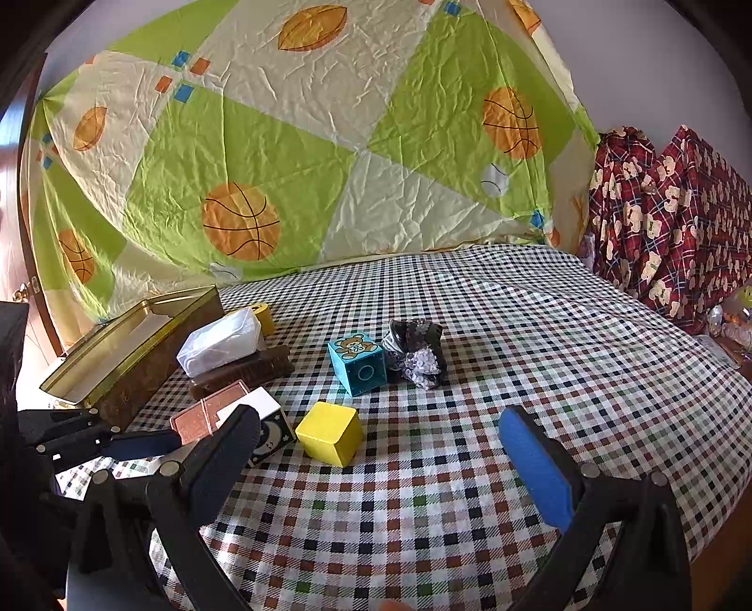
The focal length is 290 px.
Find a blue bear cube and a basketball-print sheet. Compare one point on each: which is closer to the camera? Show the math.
Blue bear cube: pixel (356, 357), depth ≈ 20.5 cm
Basketball-print sheet: pixel (238, 141), depth ≈ 39.6 cm
Compare the depths: 20.5 < 39.6
Closer: blue bear cube
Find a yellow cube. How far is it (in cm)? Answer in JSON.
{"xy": [330, 434], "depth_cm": 15.1}
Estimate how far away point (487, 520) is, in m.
0.110
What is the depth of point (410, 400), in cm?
20.2
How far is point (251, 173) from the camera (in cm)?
42.6
